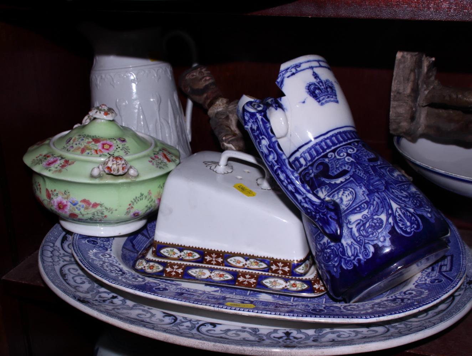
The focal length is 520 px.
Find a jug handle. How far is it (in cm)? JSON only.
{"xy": [285, 169], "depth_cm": 53.6}
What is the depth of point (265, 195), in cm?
62.3
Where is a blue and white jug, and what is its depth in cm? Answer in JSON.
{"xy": [342, 185], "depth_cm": 54.9}
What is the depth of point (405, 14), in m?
0.511
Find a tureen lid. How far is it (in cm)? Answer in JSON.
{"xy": [101, 136], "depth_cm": 64.2}
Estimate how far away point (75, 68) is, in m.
0.772
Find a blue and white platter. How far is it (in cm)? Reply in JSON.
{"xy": [259, 302], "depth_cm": 58.0}
